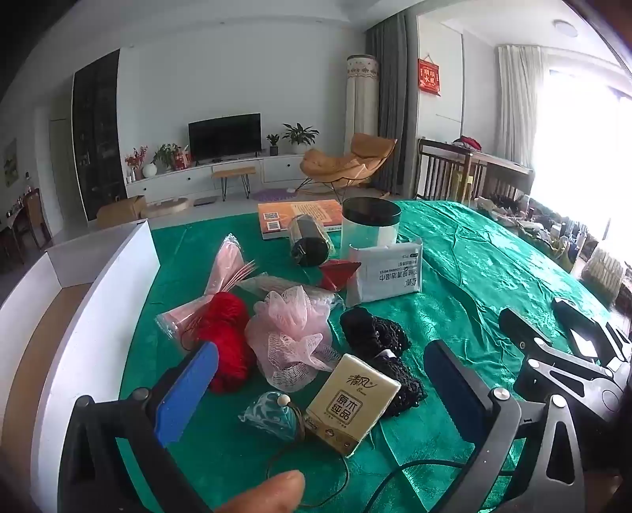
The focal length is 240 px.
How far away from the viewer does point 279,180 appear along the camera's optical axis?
2.736m

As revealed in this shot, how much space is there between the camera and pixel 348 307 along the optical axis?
0.334m

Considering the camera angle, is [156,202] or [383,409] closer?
[383,409]

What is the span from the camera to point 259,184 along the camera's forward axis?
269.8 centimetres

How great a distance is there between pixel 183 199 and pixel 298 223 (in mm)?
2615

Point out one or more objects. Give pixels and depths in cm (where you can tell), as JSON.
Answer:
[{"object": "teal pouch", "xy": [268, 414], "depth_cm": 16.8}, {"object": "white open box", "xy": [79, 307]}, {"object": "dark cylinder", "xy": [308, 240], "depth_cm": 39.1}, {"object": "white wipes pack", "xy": [385, 272], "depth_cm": 32.5}, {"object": "tan tissue pack", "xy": [349, 402], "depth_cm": 17.3}, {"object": "orange book", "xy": [280, 215], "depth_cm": 54.8}]

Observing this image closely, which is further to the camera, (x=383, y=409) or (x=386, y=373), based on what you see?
(x=386, y=373)

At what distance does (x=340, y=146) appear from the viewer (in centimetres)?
283.1

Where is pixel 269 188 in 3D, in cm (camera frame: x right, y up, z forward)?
(-60.3, 97.7, 273.2)

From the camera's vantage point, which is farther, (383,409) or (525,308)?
(525,308)

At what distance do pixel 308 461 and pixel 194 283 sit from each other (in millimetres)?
322

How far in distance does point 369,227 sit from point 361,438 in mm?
249

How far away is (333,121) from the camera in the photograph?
264.7 centimetres

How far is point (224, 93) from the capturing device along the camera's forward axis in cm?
212.4

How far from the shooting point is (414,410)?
0.199m

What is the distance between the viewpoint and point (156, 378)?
8.43 inches

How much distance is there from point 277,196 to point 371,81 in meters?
1.783

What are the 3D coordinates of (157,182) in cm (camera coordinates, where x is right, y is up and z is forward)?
(-194.0, 105.3, 229.1)
